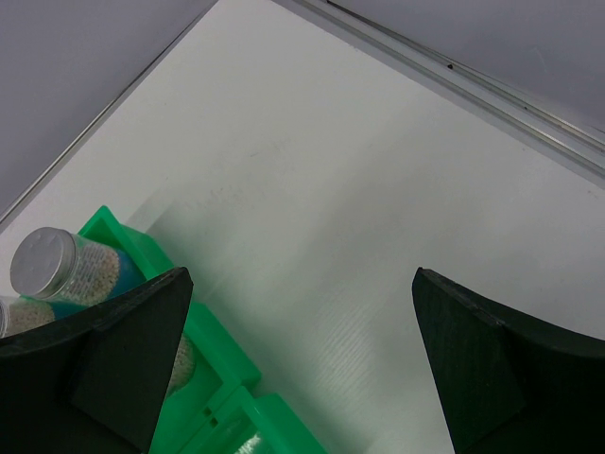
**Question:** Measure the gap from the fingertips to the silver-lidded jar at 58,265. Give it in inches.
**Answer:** 9.1 in

